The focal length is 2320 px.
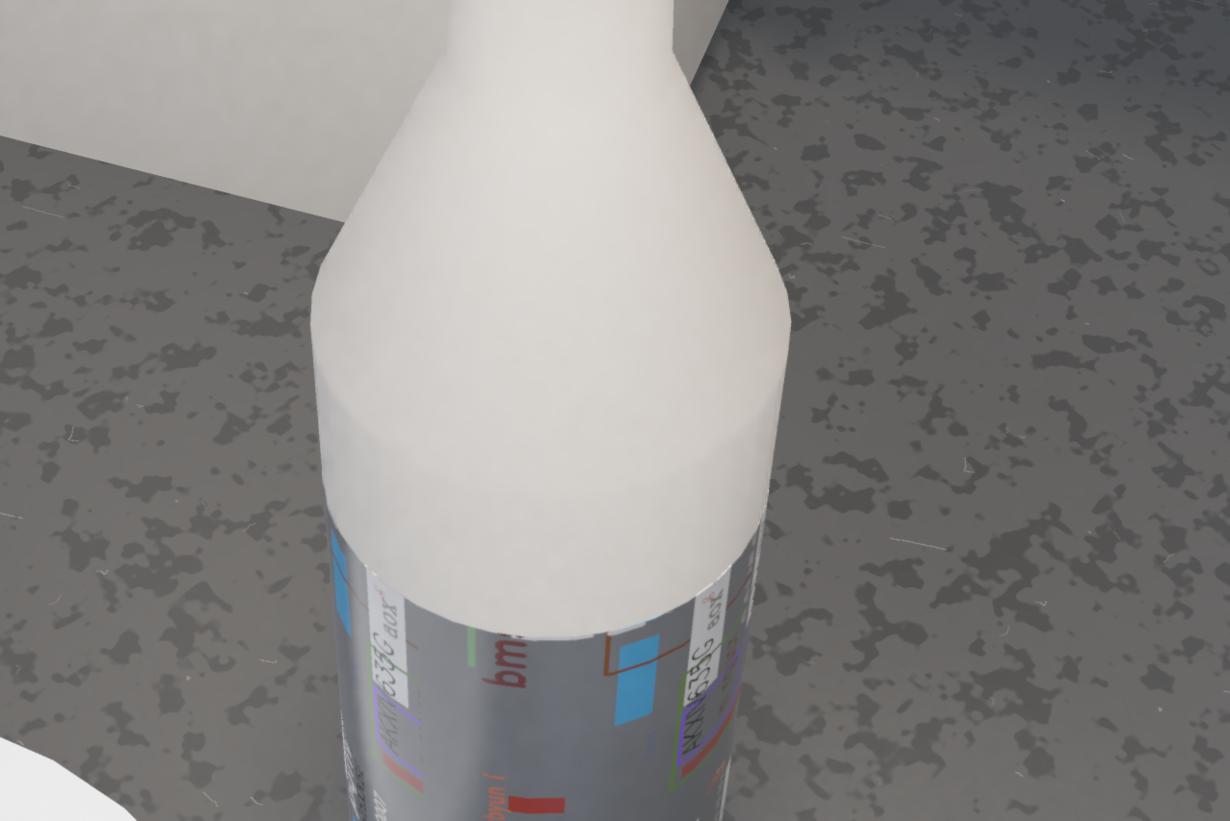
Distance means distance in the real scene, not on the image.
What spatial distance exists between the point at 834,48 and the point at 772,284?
1.182ft

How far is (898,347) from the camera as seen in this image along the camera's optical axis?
0.624 metres

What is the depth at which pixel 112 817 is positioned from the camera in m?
0.499

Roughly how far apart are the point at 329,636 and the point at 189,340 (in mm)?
105

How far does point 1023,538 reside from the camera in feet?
1.907

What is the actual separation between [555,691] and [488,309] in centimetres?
7.8

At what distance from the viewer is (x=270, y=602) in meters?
0.558

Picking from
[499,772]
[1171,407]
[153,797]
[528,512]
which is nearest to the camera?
[528,512]

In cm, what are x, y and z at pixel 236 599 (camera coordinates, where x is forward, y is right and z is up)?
(55.8, -9.1, -4.5)

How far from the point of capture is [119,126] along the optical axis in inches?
25.48

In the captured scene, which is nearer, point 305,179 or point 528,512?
point 528,512

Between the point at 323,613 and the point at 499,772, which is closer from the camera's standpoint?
the point at 499,772

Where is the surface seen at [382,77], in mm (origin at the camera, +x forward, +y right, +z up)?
(603, -60, 87)

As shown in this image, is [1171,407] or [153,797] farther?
[1171,407]

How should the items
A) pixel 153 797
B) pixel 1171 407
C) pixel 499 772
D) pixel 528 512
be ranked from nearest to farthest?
pixel 528 512
pixel 499 772
pixel 153 797
pixel 1171 407

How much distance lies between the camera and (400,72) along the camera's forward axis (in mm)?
600

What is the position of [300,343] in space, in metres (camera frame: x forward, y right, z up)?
(0.616, -0.083, 0.018)

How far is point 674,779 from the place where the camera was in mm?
416

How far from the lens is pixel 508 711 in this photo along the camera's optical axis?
38.5 centimetres

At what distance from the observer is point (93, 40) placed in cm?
62.6

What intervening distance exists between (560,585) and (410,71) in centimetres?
26.9
